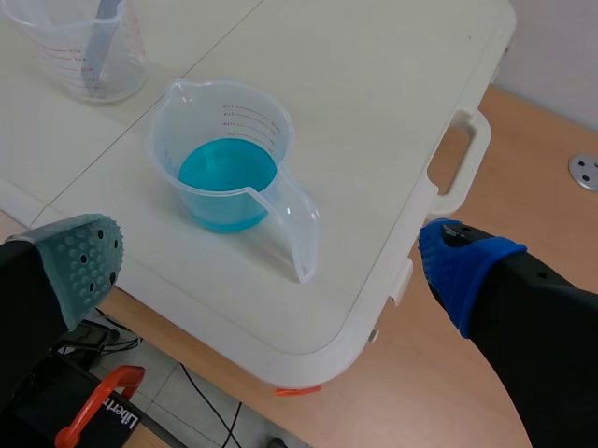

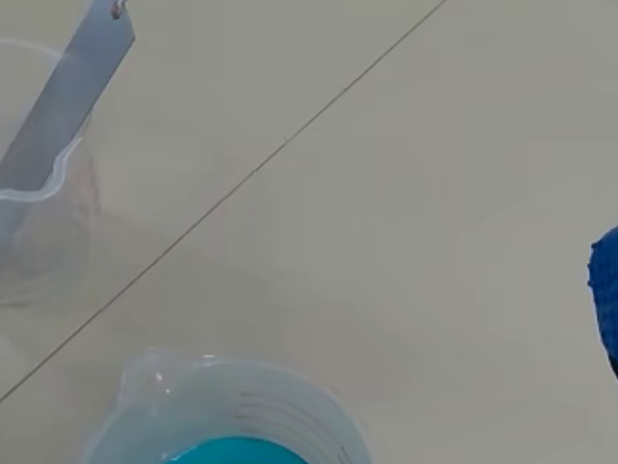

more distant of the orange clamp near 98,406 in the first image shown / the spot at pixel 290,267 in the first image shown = The orange clamp near 98,406 in the first image shown
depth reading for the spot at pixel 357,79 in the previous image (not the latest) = 0.397 metres
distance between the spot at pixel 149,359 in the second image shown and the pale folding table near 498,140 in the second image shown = 0.226 metres
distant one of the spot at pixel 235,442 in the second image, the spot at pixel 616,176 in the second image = The spot at pixel 616,176 in the second image
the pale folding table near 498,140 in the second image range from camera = 0.422 metres
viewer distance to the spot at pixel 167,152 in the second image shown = 0.406 metres
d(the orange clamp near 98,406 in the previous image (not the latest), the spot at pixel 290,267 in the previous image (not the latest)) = 0.309 metres
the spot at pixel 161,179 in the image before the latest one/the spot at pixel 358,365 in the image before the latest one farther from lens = The spot at pixel 358,365 in the image before the latest one
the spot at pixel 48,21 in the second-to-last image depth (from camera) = 0.322 metres
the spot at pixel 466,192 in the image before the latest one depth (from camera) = 0.378 metres
